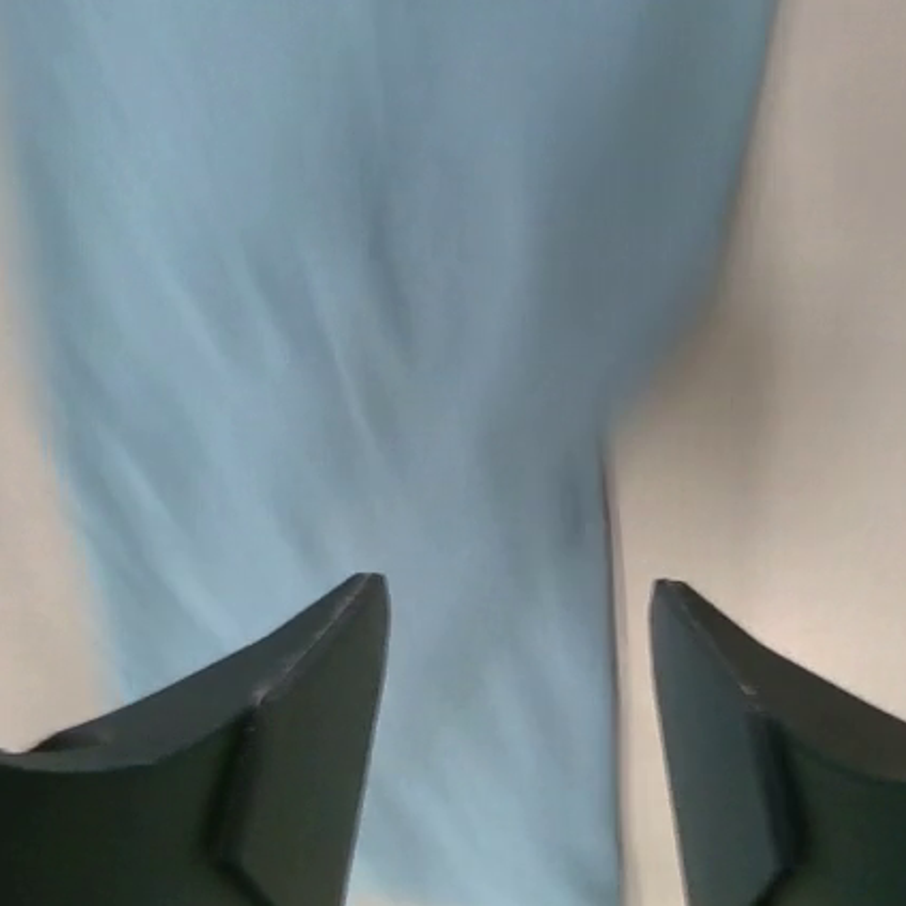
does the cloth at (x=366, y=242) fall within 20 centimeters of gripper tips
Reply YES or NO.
YES
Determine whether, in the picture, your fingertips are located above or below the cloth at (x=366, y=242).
below
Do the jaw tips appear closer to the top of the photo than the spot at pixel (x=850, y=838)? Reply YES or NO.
YES
